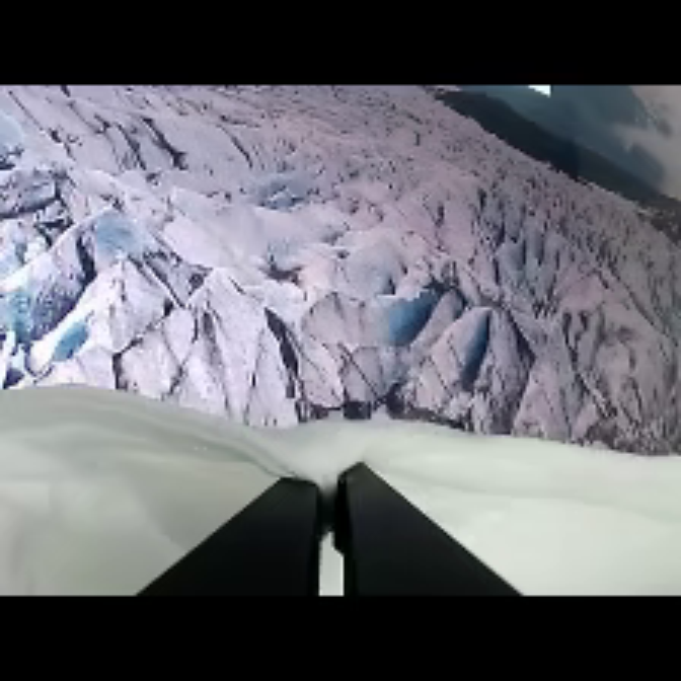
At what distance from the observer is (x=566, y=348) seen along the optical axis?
1.502ft

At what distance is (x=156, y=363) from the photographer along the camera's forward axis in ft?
1.011

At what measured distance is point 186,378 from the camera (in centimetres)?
31.4

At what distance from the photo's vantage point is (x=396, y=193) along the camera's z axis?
0.402 metres

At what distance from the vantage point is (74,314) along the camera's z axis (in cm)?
29.3

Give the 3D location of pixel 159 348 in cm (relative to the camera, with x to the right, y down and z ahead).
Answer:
(-6.8, -0.2, 31.0)

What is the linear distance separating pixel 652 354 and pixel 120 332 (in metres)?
0.376

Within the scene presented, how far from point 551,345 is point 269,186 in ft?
0.680

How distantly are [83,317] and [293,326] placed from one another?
3.90 inches

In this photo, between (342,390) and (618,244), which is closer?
(342,390)

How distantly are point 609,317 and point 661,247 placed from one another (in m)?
0.094

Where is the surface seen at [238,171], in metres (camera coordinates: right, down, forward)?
(-0.038, -0.087, 0.348)

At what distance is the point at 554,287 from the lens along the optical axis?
0.462m

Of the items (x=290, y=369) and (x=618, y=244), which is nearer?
(x=290, y=369)

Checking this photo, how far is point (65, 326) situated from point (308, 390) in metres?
0.115

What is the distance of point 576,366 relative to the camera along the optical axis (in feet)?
1.507

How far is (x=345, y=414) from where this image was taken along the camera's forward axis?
35.6 cm

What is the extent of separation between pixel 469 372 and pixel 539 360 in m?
0.060

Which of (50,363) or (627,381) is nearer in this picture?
(50,363)

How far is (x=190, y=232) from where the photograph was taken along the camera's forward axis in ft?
1.076

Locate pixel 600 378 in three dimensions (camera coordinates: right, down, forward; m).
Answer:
(0.182, 0.016, 0.471)
